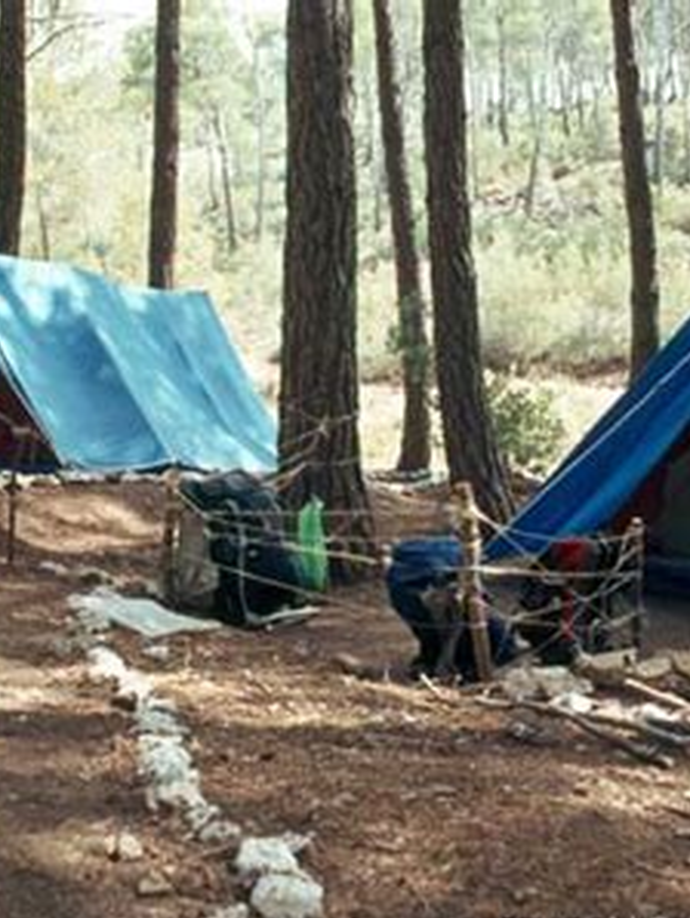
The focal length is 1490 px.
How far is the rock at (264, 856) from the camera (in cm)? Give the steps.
Edge pixels: (233, 857), (299, 855)
True span ≈ 14.8 cm
Apparent span = √((299 - 233)² + (857 - 855)²) = 66 px
Distance = focal length × true span / apparent span = 1490 × 14.8 / 66 = 334.1 cm
